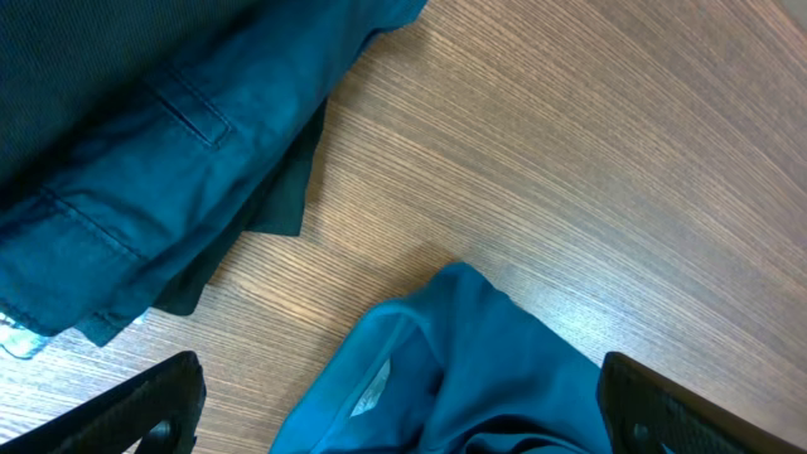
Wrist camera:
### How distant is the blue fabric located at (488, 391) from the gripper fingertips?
Approximately 18.5 cm

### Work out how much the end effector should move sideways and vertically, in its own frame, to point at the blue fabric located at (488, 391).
Right 5.4 cm, then down 13.4 cm

